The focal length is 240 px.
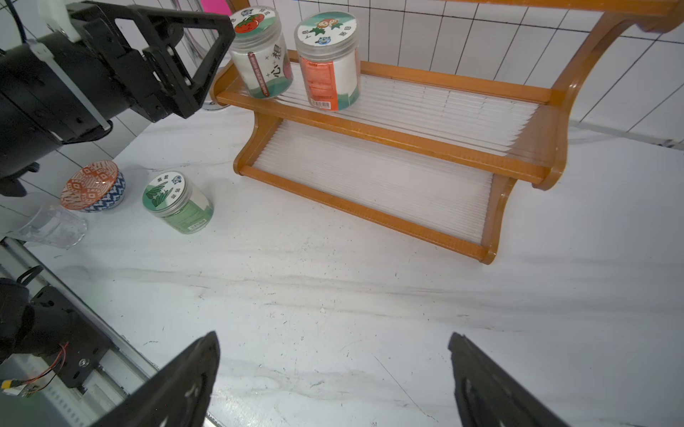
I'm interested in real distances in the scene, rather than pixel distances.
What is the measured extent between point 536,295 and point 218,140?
68.0 cm

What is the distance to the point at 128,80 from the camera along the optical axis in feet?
0.610

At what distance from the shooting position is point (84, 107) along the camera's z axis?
0.587ft

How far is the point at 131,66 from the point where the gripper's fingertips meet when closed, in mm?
238

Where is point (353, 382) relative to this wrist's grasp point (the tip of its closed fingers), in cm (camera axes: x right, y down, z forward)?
(2.9, 16.6, 23.3)

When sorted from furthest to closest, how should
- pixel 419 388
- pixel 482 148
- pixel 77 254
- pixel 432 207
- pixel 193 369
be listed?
pixel 77 254
pixel 432 207
pixel 419 388
pixel 482 148
pixel 193 369

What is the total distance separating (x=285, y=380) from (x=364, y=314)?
0.141 m

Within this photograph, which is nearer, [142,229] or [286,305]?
[286,305]

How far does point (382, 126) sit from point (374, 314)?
0.847ft

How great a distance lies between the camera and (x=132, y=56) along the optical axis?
0.182 metres

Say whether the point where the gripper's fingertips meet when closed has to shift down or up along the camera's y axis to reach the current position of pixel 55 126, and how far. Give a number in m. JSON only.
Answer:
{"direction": "up", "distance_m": 0.110}

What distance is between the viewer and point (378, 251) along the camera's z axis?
408mm

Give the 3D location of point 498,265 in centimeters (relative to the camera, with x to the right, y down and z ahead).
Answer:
(26.0, 7.6, 37.3)

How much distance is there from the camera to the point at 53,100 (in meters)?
0.167

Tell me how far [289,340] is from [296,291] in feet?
0.221

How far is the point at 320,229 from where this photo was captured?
44.0 centimetres

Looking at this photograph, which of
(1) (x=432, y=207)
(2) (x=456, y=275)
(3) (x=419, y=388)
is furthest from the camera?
(1) (x=432, y=207)

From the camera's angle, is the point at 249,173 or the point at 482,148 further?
the point at 249,173

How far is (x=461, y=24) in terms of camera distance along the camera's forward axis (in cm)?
47.3

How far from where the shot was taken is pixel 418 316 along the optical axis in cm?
35.5

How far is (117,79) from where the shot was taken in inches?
7.30

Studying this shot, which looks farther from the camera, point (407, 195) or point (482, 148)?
point (407, 195)

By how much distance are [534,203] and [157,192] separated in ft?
2.143

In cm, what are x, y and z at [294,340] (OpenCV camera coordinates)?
(-5.7, 17.9, 36.1)

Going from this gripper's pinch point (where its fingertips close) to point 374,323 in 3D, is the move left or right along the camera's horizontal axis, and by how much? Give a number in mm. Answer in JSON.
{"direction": "right", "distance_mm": 62}

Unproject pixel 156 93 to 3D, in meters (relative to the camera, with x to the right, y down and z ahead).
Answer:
(-0.148, -0.095, 0.202)

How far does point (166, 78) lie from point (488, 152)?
0.340 meters
